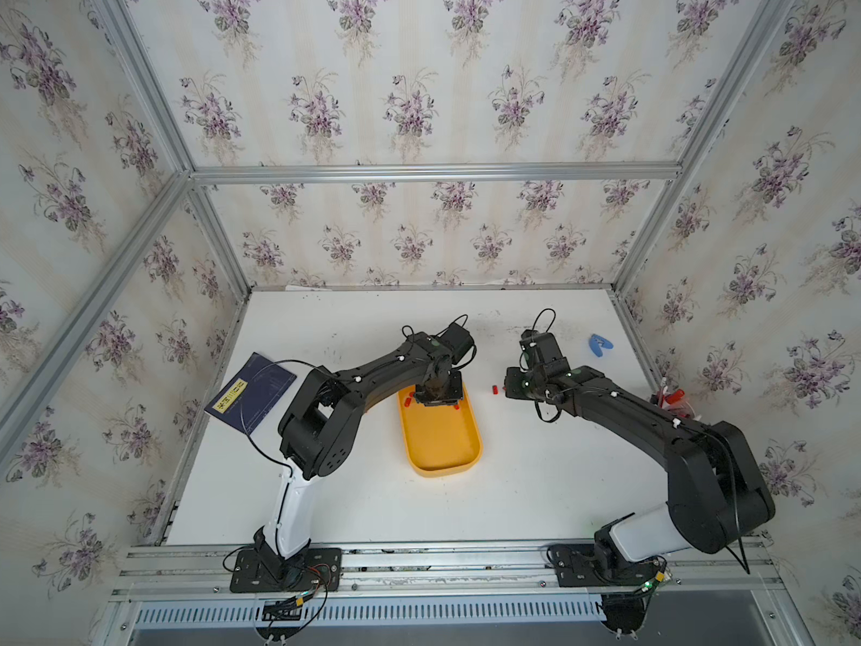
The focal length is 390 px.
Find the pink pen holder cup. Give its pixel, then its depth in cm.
(674, 399), 86.1 cm
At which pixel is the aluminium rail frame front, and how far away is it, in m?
(497, 573), 0.749 m
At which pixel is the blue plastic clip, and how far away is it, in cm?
(596, 342), 108.2 cm
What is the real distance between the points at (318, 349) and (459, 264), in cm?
49.1
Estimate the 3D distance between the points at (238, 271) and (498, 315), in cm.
79.0
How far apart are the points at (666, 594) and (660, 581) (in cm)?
3.4
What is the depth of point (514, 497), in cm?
83.9
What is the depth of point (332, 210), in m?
1.07
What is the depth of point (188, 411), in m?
0.98
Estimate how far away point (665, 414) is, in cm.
52.0
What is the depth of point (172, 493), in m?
0.89
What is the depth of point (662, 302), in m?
1.09
